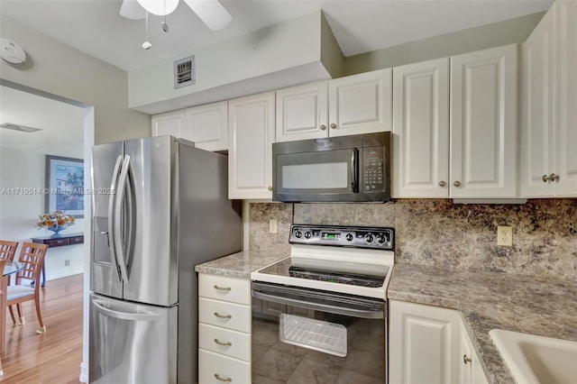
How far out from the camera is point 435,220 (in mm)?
1763

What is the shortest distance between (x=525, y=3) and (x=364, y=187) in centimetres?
132

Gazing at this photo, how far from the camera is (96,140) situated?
81.3 inches

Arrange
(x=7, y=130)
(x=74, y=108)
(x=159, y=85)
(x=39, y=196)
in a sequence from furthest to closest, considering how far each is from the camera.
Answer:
(x=39, y=196) → (x=7, y=130) → (x=74, y=108) → (x=159, y=85)

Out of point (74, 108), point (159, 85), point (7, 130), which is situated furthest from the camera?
point (7, 130)

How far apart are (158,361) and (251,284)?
2.43ft

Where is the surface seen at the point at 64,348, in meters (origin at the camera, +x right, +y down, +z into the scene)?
(-2.14, 1.49, 2.60)

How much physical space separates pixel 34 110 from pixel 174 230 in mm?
2962

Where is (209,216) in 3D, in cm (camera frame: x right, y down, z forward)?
(-56, 18, 195)

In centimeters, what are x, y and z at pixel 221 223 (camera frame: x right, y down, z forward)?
(-51, 24, 207)

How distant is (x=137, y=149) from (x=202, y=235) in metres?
0.70

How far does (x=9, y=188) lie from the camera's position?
461 cm

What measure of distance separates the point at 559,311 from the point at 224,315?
1624 mm

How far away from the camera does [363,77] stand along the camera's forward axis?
5.54 feet

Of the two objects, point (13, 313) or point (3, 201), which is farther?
point (3, 201)

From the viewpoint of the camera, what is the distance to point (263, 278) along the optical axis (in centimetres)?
158

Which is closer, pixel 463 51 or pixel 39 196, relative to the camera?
pixel 463 51

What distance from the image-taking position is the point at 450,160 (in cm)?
150

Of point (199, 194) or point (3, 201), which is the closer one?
point (199, 194)

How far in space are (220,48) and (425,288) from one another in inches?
76.7

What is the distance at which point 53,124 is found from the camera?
3.76m

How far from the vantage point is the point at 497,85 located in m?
1.42

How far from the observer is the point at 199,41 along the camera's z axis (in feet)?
6.25
